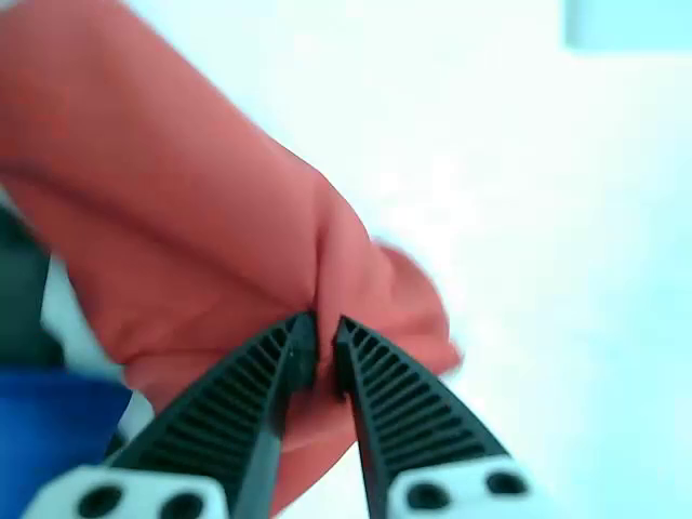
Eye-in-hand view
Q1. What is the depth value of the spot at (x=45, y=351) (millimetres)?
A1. Approx. 205 millimetres

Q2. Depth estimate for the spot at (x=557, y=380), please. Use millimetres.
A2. Approx. 234 millimetres

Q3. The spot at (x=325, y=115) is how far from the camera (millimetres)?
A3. Approx. 203 millimetres

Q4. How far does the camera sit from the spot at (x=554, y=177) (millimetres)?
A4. Approx. 208 millimetres

